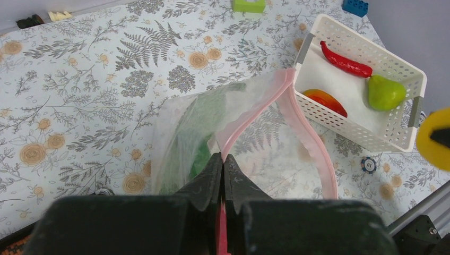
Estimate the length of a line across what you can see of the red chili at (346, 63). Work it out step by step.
Physical size: about 14.0 cm
Endpoints: (321, 49), (369, 76)
Apparent size = sqrt((369 - 321)^2 + (76 - 49)^2) = 55 px
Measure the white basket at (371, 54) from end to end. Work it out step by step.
Physical size: about 29.6 cm
Endpoints: (298, 55), (417, 120)
Apparent size = sqrt((417 - 298)^2 + (120 - 55)^2) = 136 px
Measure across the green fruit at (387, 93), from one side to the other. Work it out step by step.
Physical size: about 7.4 cm
Endpoints: (387, 78), (387, 110)
Apparent size = 110 - 78 = 32 px
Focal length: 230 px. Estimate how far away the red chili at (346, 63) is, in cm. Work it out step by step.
Distance = focal length * physical size / apparent size = 230 * 14.0 / 55 = 58.5 cm
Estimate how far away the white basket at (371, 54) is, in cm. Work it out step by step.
Distance = focal length * physical size / apparent size = 230 * 29.6 / 136 = 50.1 cm
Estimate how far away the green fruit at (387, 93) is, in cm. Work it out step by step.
Distance = focal length * physical size / apparent size = 230 * 7.4 / 32 = 53.2 cm
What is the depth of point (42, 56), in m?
0.440
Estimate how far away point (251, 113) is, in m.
0.152
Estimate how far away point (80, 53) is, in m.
0.456
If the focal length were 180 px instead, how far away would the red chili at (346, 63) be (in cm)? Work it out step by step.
Distance = focal length * physical size / apparent size = 180 * 14.0 / 55 = 45.8 cm
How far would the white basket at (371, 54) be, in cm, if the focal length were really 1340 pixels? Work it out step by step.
Distance = focal length * physical size / apparent size = 1340 * 29.6 / 136 = 291.6 cm
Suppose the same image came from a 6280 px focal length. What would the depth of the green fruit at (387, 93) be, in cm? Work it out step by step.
Distance = focal length * physical size / apparent size = 6280 * 7.4 / 32 = 1452.2 cm
